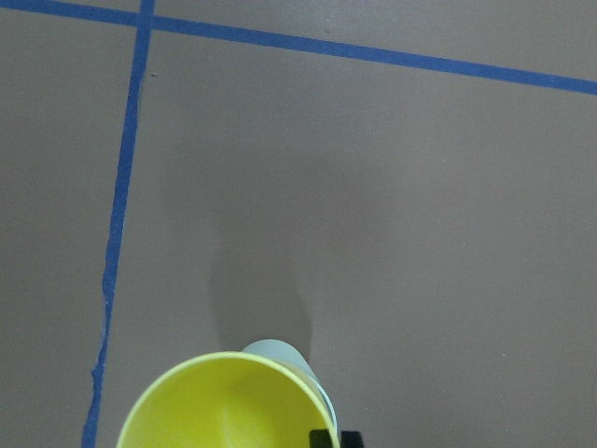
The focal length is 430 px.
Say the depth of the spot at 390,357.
Close to 32.7 cm.

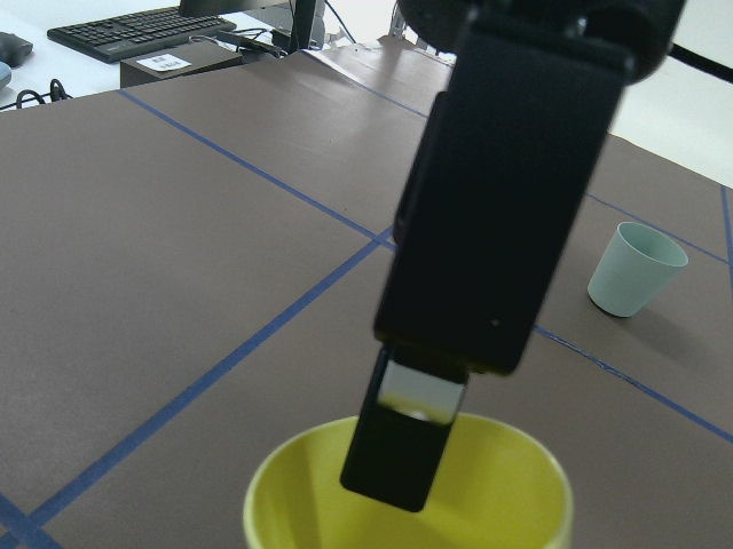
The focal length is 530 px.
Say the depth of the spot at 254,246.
Close to 50.4 cm.

